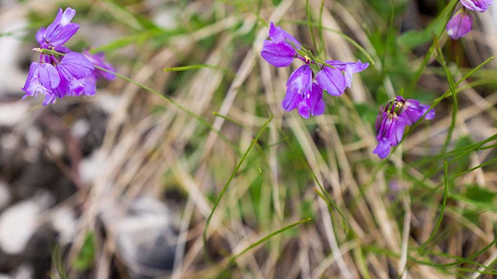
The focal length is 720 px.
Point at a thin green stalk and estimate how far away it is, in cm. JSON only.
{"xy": [231, 178], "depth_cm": 9.5}
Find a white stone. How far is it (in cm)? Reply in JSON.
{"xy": [139, 228], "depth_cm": 13.6}
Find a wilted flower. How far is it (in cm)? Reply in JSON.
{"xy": [397, 122], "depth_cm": 10.3}
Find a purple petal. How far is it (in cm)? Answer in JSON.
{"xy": [297, 87], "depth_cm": 9.6}
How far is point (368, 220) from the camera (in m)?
0.13
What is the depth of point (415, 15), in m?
0.14
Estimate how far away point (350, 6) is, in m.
0.14
